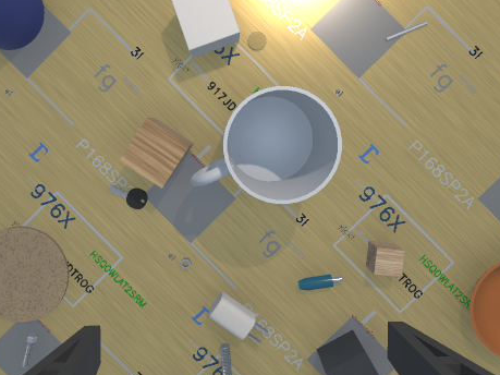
Input: Report fingertip-to-mug at column 278, row 146 range. No need to be exact. Say it as you would aloud.
Output: Thirty-four centimetres.
Input: Report fingertip-to-plug at column 318, row 282 range. No need to be exact. Say it as you would aloud.
Output: Thirty-five centimetres.
Input: Report fingertip-to-block at column 156, row 152 range. No need to be exact. Say it as you would aloud.
Output: Thirty centimetres.
